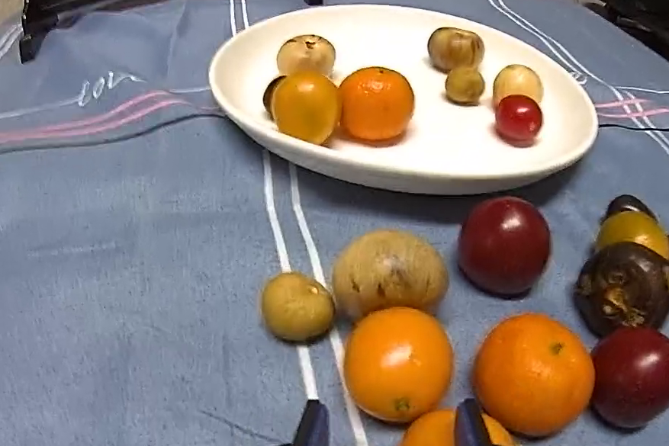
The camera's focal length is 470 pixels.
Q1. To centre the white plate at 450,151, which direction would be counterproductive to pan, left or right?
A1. Left.

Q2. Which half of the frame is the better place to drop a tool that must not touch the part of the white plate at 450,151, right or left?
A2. Left.

